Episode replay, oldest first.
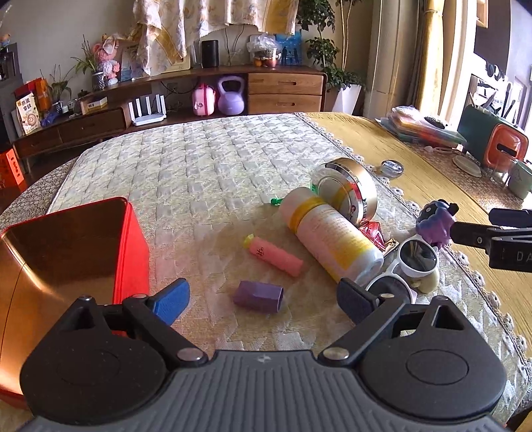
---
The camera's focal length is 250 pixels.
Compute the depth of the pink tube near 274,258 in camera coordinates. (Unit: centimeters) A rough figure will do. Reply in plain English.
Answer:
The distance from the camera to the pink tube near 274,258 comes out to 22 cm.
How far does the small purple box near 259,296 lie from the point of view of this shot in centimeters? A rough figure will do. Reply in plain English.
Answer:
The image puts the small purple box near 259,296 at a depth of 18 cm.
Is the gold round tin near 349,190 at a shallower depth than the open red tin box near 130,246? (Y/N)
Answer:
N
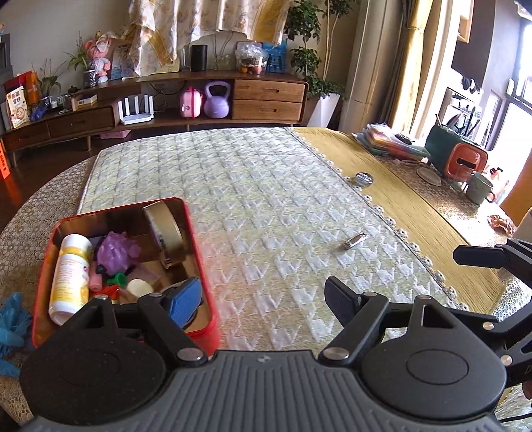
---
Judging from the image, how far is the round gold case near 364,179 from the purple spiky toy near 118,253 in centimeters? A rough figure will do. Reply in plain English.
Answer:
A string stretched from the round gold case near 364,179 to the purple spiky toy near 118,253 would measure 46 cm.
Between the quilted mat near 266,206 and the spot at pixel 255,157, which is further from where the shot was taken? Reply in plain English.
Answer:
Of the spot at pixel 255,157 and the quilted mat near 266,206, the more remote from the camera is the spot at pixel 255,157.
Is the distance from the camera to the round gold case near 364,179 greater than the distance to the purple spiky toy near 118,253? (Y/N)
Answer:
Y
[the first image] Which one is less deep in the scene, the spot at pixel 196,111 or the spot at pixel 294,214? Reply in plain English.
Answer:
Checking the spot at pixel 196,111 against the spot at pixel 294,214, the one with less depth is the spot at pixel 294,214.
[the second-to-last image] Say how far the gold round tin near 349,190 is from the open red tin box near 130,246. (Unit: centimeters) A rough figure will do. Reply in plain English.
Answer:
The actual distance between the gold round tin near 349,190 and the open red tin box near 130,246 is close to 20 cm.
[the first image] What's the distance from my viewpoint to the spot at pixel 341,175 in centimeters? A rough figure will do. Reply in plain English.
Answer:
The spot at pixel 341,175 appears at a camera distance of 22 cm.
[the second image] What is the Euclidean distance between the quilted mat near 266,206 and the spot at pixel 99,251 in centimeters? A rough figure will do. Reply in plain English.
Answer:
The 3D distance between the quilted mat near 266,206 and the spot at pixel 99,251 comes to 26 cm.
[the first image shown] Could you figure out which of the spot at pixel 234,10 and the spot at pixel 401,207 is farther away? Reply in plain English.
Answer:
Checking the spot at pixel 234,10 against the spot at pixel 401,207, the farther from the camera turns out to be the spot at pixel 234,10.
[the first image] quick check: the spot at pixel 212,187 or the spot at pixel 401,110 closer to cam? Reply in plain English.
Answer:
Of the spot at pixel 212,187 and the spot at pixel 401,110, the shallower in depth is the spot at pixel 212,187.
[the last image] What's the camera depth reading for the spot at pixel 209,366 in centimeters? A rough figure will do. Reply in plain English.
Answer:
The spot at pixel 209,366 is at a depth of 5 cm.
